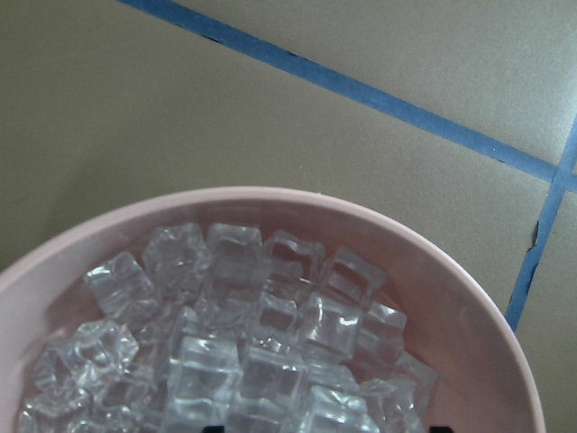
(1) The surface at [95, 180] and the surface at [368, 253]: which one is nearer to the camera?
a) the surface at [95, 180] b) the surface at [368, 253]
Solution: b)
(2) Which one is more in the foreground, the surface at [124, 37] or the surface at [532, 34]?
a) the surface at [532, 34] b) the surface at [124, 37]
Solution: b)
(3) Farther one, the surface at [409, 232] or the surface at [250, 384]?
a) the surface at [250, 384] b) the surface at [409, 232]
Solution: a)
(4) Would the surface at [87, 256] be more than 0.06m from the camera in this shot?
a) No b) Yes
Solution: b)
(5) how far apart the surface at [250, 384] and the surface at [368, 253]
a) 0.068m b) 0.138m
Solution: a)
